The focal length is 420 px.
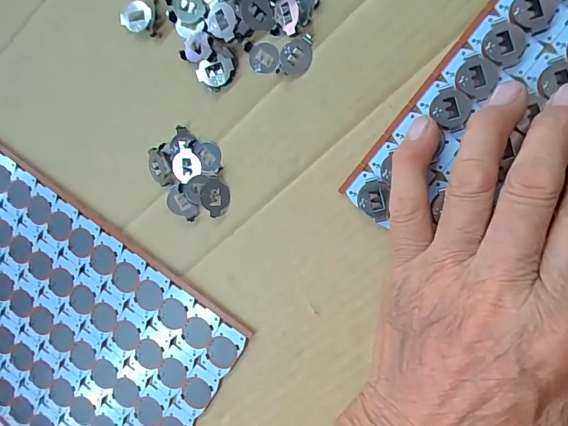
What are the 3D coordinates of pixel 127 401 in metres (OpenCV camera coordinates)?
(-0.094, 0.113, 0.252)

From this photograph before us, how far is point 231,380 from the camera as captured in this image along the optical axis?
0.237 m

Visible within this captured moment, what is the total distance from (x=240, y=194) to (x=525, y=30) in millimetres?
156

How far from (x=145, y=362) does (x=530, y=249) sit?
0.210 m

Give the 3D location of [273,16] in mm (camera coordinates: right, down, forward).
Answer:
(-6, -103, 219)

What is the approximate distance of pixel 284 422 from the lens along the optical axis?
9.07 inches

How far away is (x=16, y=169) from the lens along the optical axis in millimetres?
267

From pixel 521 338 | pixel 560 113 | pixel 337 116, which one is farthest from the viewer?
pixel 337 116

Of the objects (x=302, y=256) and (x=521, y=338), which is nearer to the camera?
(x=521, y=338)

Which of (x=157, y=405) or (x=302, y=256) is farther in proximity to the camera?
(x=157, y=405)

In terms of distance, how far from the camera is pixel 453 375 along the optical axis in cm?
16.3

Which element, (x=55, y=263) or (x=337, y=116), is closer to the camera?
(x=337, y=116)

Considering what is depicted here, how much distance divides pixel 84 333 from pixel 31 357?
43 millimetres

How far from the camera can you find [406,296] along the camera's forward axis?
17.9 cm

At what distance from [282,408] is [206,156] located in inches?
5.69

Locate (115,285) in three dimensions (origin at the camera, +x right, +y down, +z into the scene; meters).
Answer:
(-0.101, 0.043, 0.252)

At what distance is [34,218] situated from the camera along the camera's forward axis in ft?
0.871

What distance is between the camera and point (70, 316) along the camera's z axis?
0.854 ft

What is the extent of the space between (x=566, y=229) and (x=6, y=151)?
30.8 centimetres

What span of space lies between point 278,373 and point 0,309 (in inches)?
7.43

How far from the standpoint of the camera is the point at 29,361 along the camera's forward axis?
0.880 ft

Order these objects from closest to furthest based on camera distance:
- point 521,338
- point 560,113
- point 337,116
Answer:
point 521,338 → point 560,113 → point 337,116

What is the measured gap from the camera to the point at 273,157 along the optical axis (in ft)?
0.737
